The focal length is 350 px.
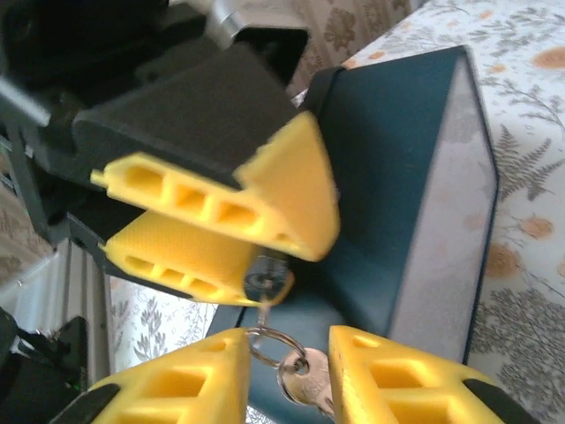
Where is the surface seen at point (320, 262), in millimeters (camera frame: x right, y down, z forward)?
(13, 19, 129)

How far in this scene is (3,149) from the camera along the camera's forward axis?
92mm

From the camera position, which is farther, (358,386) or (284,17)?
(284,17)

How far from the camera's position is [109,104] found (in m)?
0.07

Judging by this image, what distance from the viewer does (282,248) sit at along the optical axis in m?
0.10

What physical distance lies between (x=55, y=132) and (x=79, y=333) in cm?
38.6

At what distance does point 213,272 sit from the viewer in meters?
0.12

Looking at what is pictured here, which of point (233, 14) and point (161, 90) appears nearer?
point (161, 90)

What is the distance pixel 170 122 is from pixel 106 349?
0.37 m

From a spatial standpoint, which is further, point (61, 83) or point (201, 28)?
point (201, 28)

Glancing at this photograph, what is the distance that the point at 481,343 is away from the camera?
215 millimetres

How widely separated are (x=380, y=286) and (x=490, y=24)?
19.23 inches

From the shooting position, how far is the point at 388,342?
7.9cm

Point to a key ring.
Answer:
[270,345]

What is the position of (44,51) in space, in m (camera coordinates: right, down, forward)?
(-0.057, -0.038, 0.081)

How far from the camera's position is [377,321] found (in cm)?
11.1

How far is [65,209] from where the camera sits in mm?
114

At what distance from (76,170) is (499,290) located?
253 millimetres
